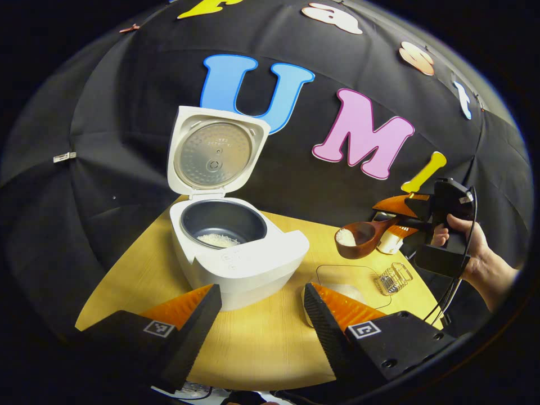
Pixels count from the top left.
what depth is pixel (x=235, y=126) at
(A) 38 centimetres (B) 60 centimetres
A
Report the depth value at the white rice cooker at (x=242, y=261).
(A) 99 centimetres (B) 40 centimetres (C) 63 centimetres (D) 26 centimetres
D
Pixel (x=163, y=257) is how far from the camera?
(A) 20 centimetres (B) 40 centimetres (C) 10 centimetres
B
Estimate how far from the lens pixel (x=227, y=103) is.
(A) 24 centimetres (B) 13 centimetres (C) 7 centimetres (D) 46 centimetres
D
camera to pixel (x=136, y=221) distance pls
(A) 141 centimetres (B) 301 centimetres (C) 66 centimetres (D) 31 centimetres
C
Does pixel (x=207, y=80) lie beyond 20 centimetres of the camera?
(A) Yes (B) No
A
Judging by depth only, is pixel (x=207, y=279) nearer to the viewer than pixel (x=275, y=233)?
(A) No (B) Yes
B
